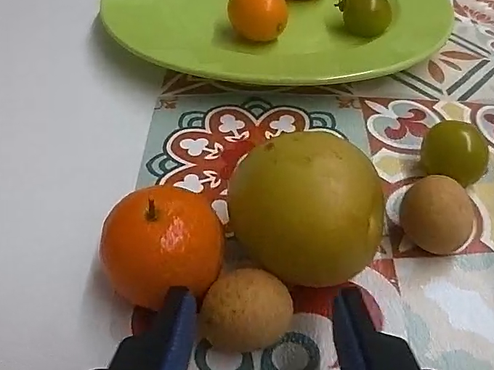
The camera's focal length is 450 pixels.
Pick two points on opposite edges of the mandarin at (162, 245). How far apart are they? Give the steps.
Real size ~ 3.9 cm
Endpoints: (101, 260), (222, 232)
Apparent size = sqrt((222 - 101)**2 + (260 - 232)**2) = 124 px
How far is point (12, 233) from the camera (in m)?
0.16
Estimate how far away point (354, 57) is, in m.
0.21
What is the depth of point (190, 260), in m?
0.13
